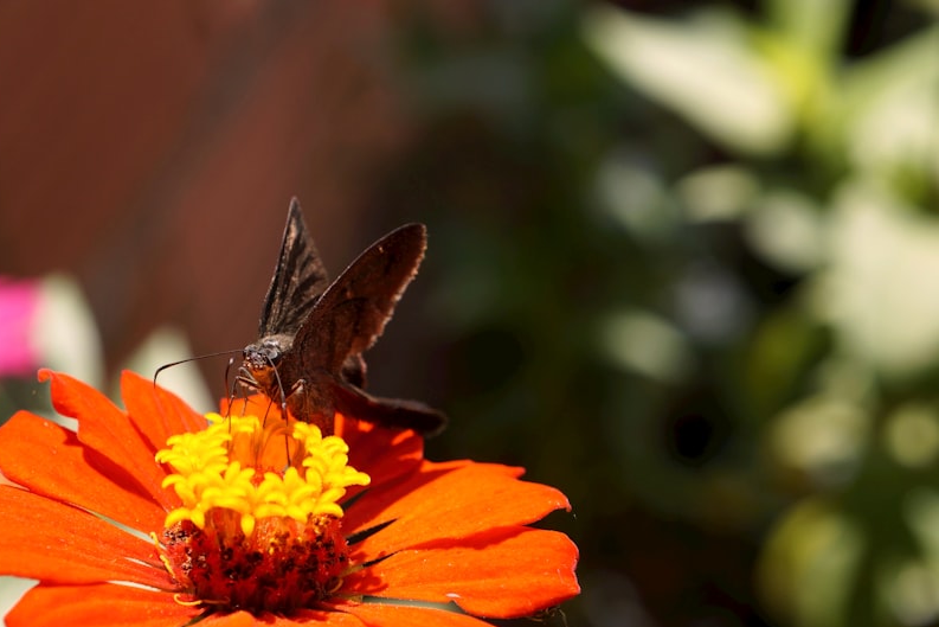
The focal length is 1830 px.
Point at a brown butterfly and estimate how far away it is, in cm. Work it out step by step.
Position in the image: (334, 331)
Edges: (296, 198), (322, 428)
Size in the image = sqrt((322 - 296)^2 + (428 - 198)^2) = 231 px
Real size: about 2.4 cm
Depth = focal length * real size / size in the image = 1830 * 2.4 / 231 = 19.0 cm
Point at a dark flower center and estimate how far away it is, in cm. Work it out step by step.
Position in the image: (257, 568)
Edges: (172, 565), (347, 568)
Size in the image = sqrt((347 - 172)^2 + (568 - 565)^2) = 175 px
Real size: about 1.7 cm
Depth = focal length * real size / size in the image = 1830 * 1.7 / 175 = 17.8 cm
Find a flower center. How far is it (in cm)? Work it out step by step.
Position in the image: (257, 513)
Edges: (252, 416), (259, 610)
Size in the image = sqrt((259 - 252)^2 + (610 - 416)^2) = 194 px
Real size: about 1.9 cm
Depth = focal length * real size / size in the image = 1830 * 1.9 / 194 = 17.9 cm
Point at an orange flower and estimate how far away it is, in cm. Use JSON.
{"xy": [255, 546], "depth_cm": 17.6}
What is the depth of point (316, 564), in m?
0.18
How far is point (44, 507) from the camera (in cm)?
16.7
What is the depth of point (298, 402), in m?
0.19
